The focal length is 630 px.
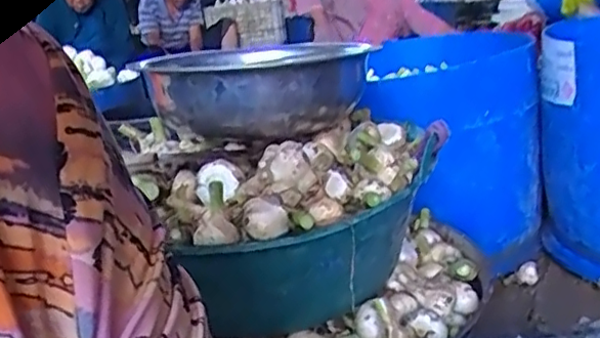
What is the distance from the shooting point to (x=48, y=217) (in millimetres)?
224

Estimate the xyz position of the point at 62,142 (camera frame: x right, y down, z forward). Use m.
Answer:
(-0.085, -0.009, 0.227)

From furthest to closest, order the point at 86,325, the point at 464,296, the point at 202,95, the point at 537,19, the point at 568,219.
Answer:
1. the point at 537,19
2. the point at 568,219
3. the point at 464,296
4. the point at 202,95
5. the point at 86,325

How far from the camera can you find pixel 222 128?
0.814m

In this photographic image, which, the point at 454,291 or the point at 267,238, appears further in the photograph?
the point at 454,291

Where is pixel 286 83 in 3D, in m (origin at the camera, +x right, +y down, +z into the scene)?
(-0.017, -0.103, 0.759)

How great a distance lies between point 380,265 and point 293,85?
1.086ft

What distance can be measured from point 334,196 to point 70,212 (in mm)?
512

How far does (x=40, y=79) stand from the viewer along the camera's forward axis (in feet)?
0.746

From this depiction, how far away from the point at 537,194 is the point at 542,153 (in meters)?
0.104

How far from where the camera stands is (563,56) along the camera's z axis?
1.150 metres

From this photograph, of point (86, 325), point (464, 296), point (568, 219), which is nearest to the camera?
point (86, 325)

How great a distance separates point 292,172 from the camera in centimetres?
75.8

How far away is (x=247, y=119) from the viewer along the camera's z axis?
0.775 metres

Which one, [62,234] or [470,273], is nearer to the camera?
[62,234]

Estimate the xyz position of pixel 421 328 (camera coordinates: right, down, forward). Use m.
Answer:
(0.159, 0.208, 0.823)

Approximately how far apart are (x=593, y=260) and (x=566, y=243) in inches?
2.74

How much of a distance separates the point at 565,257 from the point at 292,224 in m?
0.874

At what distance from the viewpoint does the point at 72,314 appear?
0.749ft

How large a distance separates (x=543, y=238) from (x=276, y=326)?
83.7 cm

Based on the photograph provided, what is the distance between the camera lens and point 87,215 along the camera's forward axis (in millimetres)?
230

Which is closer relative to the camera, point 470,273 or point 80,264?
point 80,264

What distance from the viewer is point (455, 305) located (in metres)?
0.911
